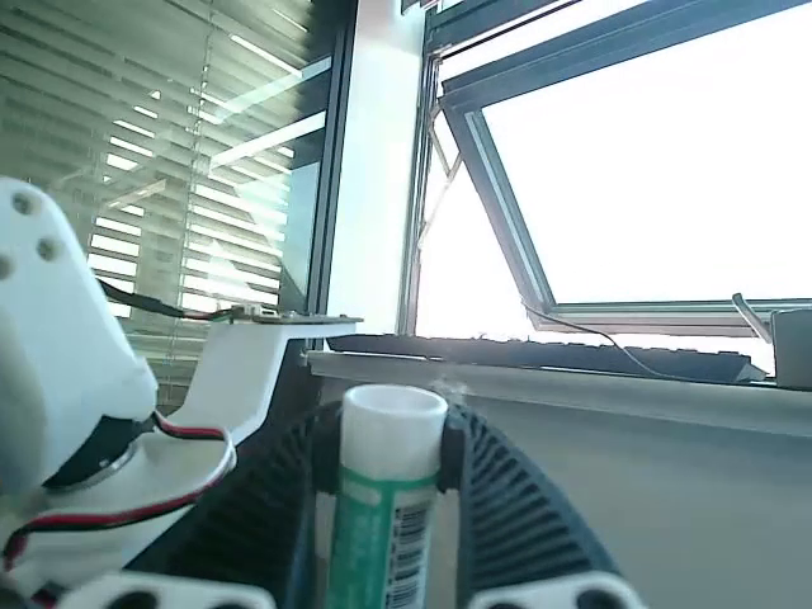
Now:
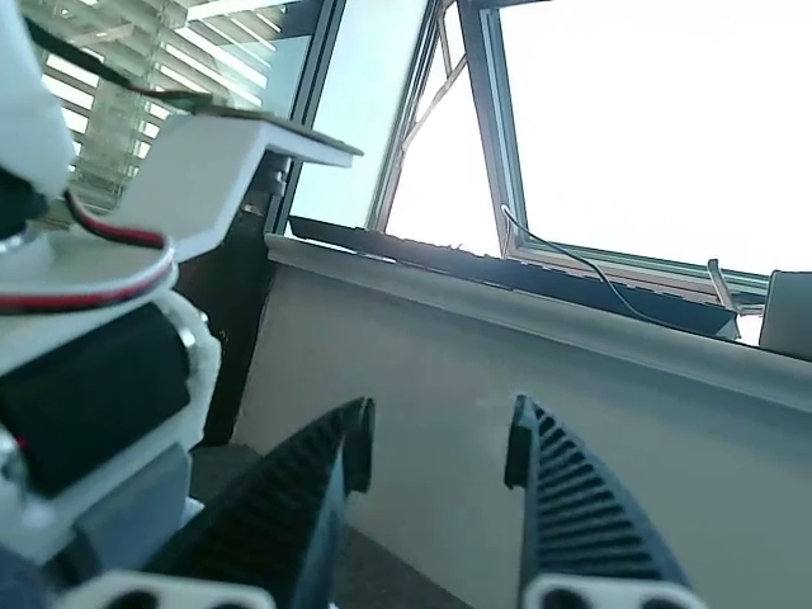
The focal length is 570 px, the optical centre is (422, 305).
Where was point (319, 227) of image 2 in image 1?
[352, 340]
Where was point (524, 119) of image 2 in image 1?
[527, 198]
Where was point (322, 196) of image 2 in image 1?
[351, 305]
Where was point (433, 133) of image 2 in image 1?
[444, 226]
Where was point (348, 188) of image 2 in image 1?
[373, 293]
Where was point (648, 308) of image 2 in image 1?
[665, 366]
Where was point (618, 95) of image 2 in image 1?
[609, 161]
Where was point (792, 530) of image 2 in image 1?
out of view
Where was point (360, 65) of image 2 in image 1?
[367, 182]
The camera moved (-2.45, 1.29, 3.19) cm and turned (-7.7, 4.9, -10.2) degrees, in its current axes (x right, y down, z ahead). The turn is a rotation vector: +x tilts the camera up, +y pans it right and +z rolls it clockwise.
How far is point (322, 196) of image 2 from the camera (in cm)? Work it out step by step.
In image 1: (351, 305)
Lens distortion: small
With the camera's turn undone = (351, 305) rotated by (7.7, -4.9, 10.2) degrees = (308, 210)
Parallax in x = 308 - 322 = -14 px
Pixels from centre = 308 - 422 = -114 px
Depth = (focal length * move right - pixels from centre * move ahead) / parallax = (570 * (-2.45) - (-114) * 3.19) / (-14) = (-1396.5 - (-363.66)) / (-14) = -1032.84 / (-14) = 73.8 cm
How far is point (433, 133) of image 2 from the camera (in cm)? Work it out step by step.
In image 1: (444, 226)
Lens distortion: small
With the camera's turn undone = (444, 226) rotated by (7.7, -4.9, 10.2) degrees = (416, 147)
Parallax in x = 416 - 433 = -17 px
Pixels from centre = 416 - 422 = -6 px
Depth = (focal length * move right - pixels from centre * move ahead) / parallax = (570 * (-2.45) - (-6) * 3.19) / (-17) = (-1396.5 - (-19.14)) / (-17) = -1377.36 / (-17) = 81.0 cm
